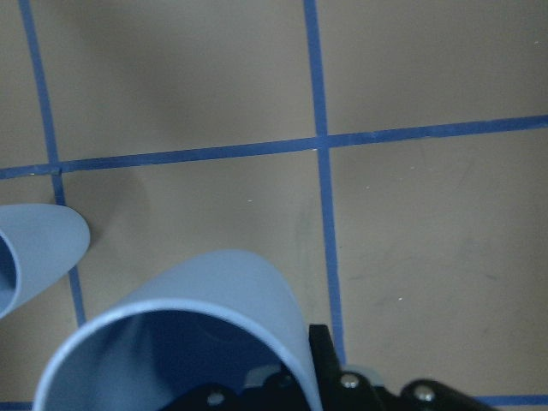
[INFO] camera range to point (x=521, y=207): 31.6 cm
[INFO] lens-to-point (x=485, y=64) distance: 30.3 cm
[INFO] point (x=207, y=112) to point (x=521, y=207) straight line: 26.8 cm
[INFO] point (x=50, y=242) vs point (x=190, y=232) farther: point (x=190, y=232)
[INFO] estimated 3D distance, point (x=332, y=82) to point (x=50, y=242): 25.1 cm
